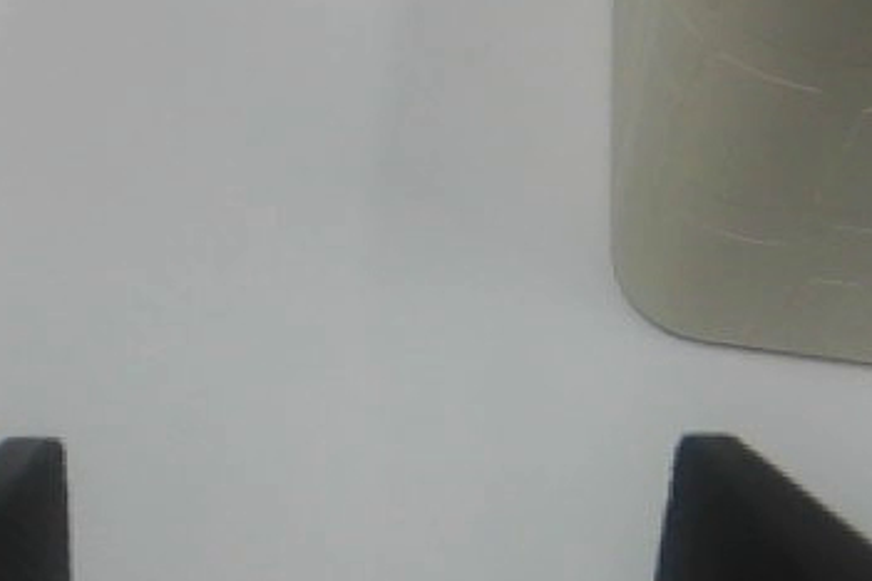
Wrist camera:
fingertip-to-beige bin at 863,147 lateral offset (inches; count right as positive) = 5.5
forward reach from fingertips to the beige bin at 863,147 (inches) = 8.6
